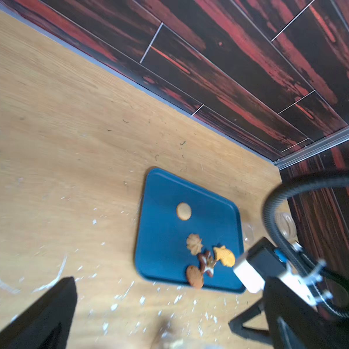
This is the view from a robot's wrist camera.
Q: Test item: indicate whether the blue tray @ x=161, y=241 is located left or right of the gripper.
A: Left, that's it.
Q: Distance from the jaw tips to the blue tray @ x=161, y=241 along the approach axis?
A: Approx. 236 mm.
